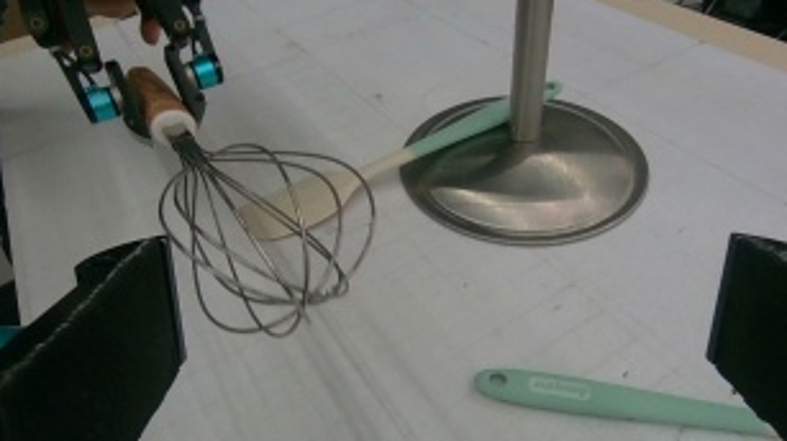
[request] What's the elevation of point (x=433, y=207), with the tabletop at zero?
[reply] about 0.0 inches
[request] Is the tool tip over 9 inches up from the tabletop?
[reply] no
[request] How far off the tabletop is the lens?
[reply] about 8.4 inches
